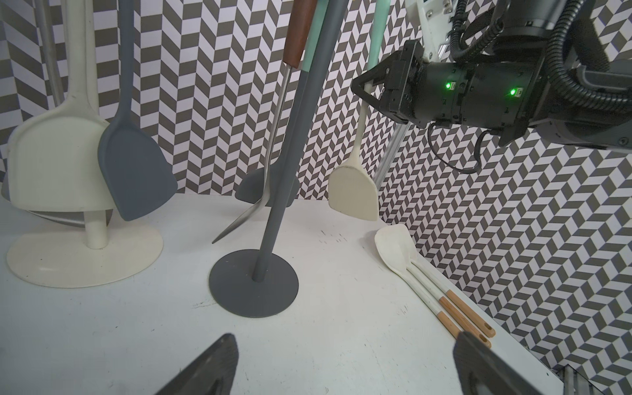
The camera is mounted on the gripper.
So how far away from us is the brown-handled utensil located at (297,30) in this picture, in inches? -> 8.5 inches
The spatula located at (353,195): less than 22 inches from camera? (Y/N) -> Y
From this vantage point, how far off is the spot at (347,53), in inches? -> 22.0 inches
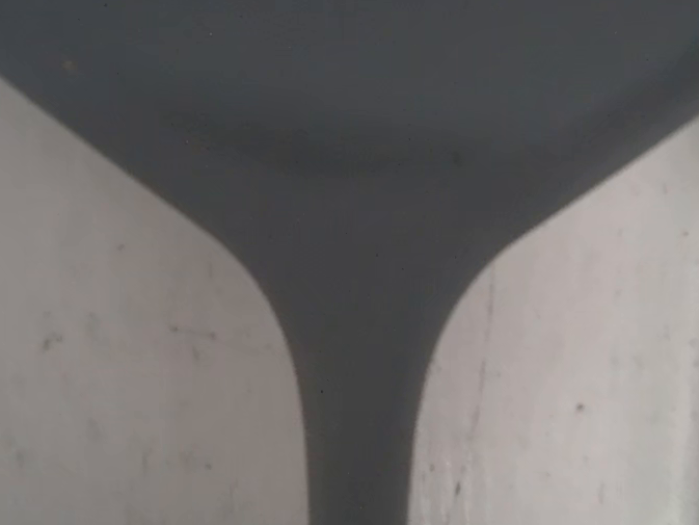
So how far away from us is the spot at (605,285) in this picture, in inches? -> 4.3 inches
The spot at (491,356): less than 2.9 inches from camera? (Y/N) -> N
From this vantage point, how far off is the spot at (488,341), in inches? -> 4.1 inches
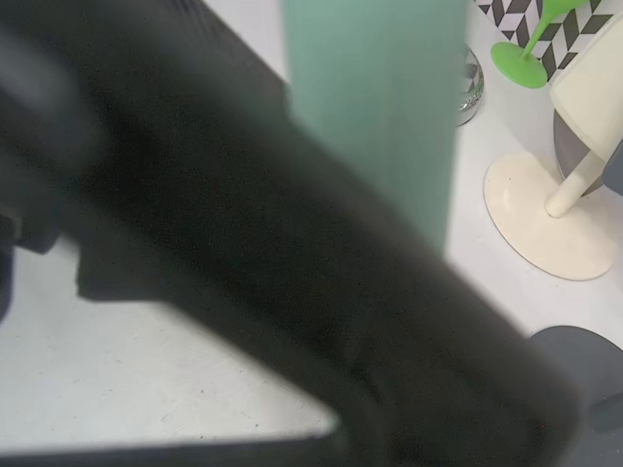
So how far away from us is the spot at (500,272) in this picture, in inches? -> 14.0 inches
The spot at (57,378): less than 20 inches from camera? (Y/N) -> Y
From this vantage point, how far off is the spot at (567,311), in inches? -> 13.7 inches
